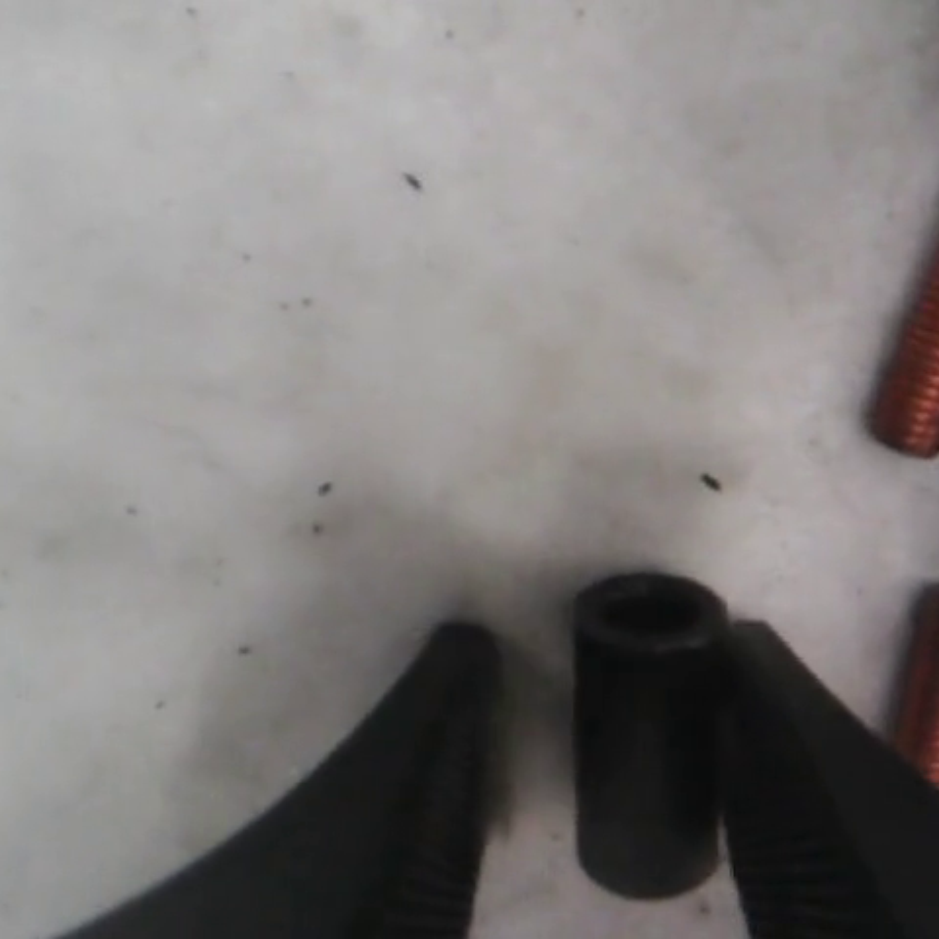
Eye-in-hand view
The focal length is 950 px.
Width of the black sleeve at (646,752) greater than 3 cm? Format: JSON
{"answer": false}

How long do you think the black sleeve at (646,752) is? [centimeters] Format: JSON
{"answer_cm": 3.8}

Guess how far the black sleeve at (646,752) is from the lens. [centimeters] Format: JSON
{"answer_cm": 10.6}

